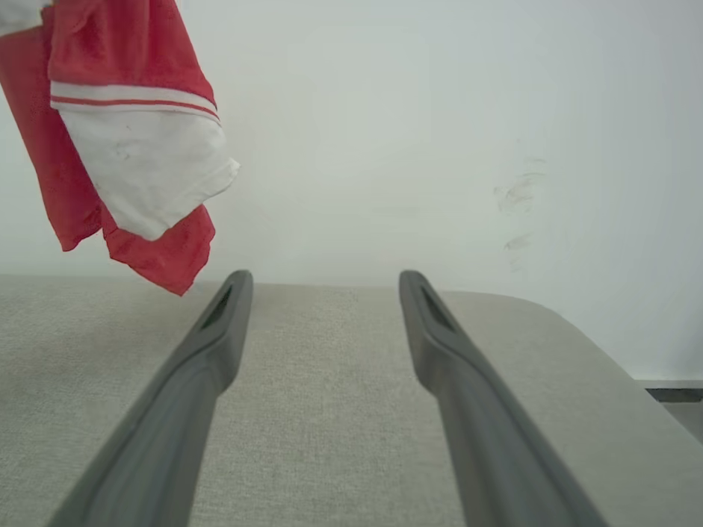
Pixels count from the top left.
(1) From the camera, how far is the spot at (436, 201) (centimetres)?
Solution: 64.1
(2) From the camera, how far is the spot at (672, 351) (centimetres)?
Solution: 80.2
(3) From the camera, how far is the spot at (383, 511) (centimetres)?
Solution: 22.5
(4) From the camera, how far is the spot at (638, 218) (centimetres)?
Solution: 67.7
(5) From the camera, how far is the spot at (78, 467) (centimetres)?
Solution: 22.1
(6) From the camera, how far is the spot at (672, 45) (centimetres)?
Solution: 56.8
